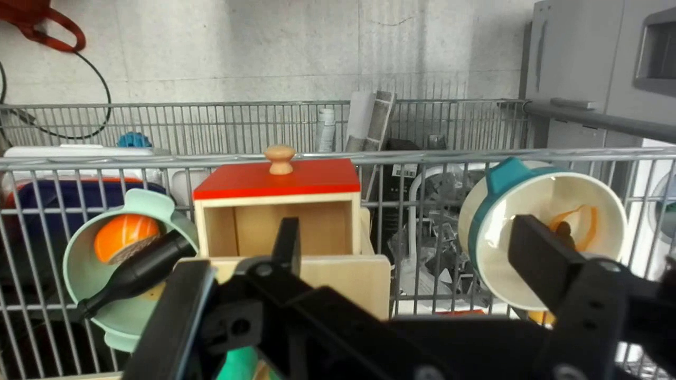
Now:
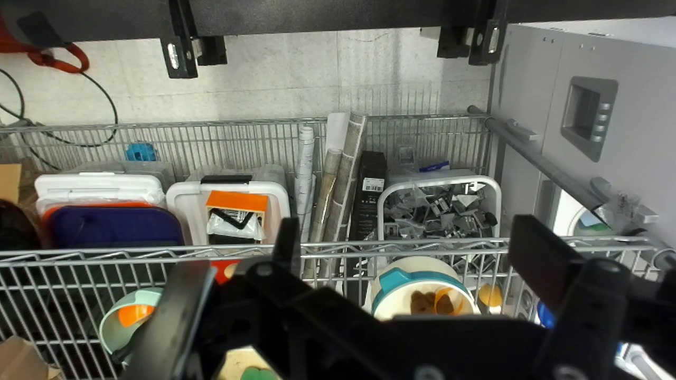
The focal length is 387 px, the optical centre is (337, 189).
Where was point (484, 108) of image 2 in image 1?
[515, 100]
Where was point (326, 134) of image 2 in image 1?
[348, 117]
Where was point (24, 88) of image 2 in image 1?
[8, 69]
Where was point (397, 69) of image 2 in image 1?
[422, 56]
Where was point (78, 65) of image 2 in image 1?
[72, 44]
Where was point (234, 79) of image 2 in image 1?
[245, 64]
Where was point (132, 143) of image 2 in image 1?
[125, 131]
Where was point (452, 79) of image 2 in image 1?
[480, 69]
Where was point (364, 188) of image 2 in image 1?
[394, 173]
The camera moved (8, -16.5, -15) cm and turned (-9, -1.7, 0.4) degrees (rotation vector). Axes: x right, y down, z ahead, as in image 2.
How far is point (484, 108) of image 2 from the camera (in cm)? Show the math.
In image 1: (515, 100)
Lens distortion: small
Without the rotation = (515, 100) rotated by (9, 1.7, -0.4) degrees = (538, 30)
Parallax in y = 30 - 108 = -78 px
Pixels from centre = 30 - 189 = -159 px
Depth = (focal length * move down - pixels from centre * move ahead) / parallax = (387 * (-16.5) - (-159) * (-15)) / (-78) = (-6385.5 - 2385) / (-78) = -8770.5 / (-78) = 112.4 cm
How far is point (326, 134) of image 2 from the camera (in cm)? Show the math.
In image 1: (348, 117)
Lens distortion: small
Without the rotation = (348, 117) rotated by (9, 1.7, -0.4) degrees = (360, 51)
Parallax in y = 51 - 134 = -83 px
Pixels from centre = 51 - 189 = -138 px
Depth = (focal length * move down - pixels from centre * move ahead) / parallax = (387 * (-16.5) - (-138) * (-15)) / (-83) = (-6385.5 - 2070) / (-83) = -8455.5 / (-83) = 101.9 cm
